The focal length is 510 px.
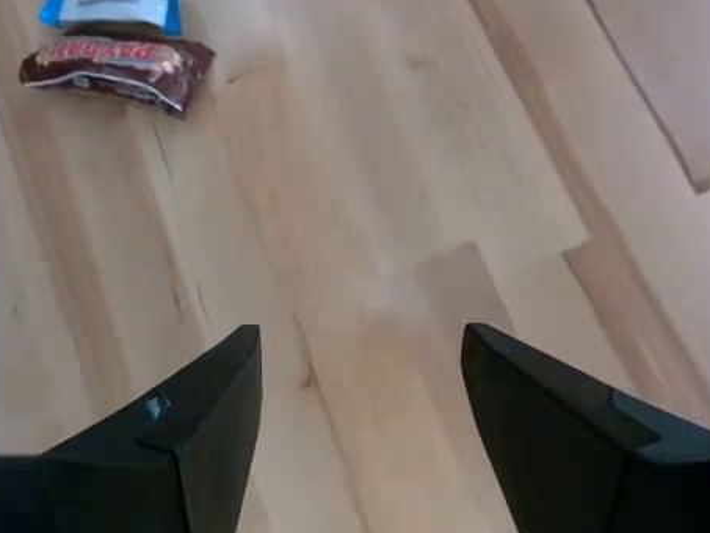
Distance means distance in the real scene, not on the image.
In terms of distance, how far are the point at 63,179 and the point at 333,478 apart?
0.209 metres

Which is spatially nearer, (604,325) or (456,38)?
(604,325)

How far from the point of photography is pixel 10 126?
0.278 meters

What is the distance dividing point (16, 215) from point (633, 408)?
304 mm

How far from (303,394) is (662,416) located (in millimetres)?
180

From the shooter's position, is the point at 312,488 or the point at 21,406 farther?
the point at 21,406

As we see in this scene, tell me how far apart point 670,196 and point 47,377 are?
0.304 m

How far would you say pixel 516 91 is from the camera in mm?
230

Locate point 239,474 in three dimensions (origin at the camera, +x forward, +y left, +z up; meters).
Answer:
(0.085, 0.019, -0.035)

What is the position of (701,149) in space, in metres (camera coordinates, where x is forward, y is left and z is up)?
(0.214, -0.141, 0.048)

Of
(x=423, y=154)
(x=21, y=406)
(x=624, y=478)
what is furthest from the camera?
(x=21, y=406)

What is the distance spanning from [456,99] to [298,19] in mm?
90

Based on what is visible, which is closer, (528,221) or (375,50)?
(528,221)

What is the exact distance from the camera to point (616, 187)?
218 mm

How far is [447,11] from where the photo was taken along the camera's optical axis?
240 millimetres

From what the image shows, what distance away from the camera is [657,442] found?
0.062 meters

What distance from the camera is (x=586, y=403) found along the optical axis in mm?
72

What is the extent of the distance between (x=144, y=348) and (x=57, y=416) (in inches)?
2.38

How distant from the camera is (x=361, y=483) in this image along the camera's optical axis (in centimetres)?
22.4

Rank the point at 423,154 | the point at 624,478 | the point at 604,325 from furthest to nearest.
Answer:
the point at 423,154 > the point at 604,325 > the point at 624,478

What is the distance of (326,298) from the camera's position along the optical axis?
0.235 meters

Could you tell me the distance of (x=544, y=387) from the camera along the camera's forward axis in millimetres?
77

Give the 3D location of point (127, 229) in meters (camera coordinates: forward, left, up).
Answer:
(0.257, 0.117, 0.019)
